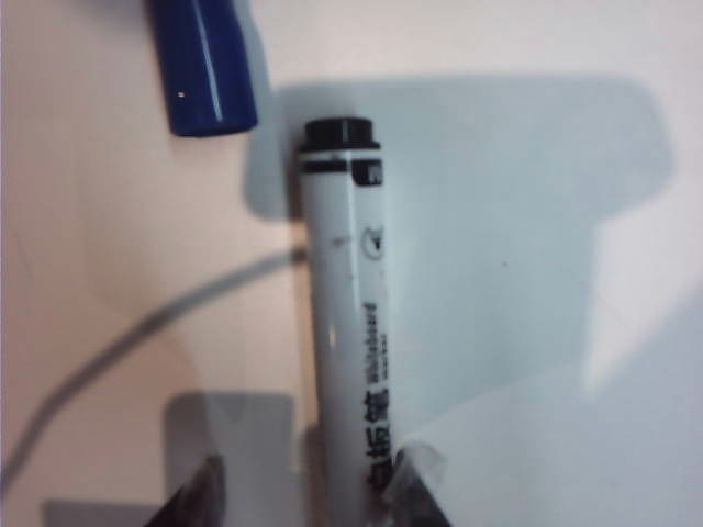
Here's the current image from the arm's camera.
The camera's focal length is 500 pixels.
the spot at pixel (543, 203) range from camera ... 0.102m
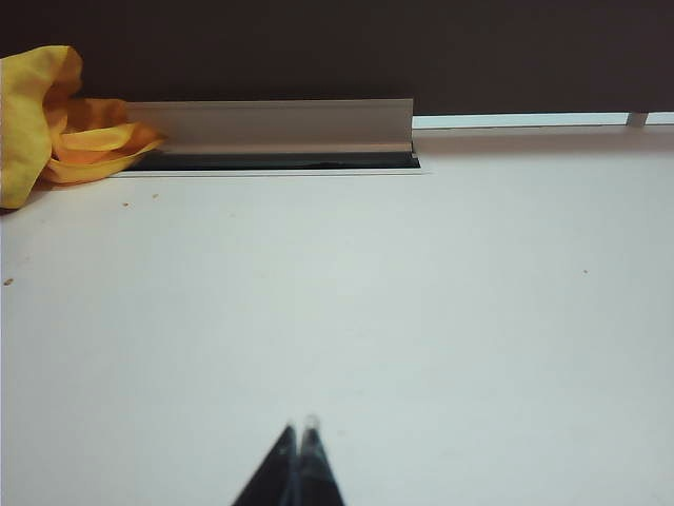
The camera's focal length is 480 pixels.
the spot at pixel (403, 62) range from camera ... 0.609m
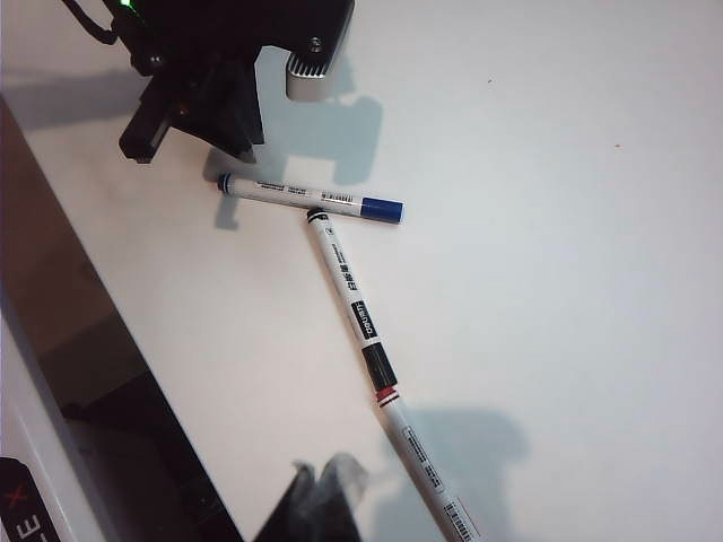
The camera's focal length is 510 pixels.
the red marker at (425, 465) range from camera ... 0.337m
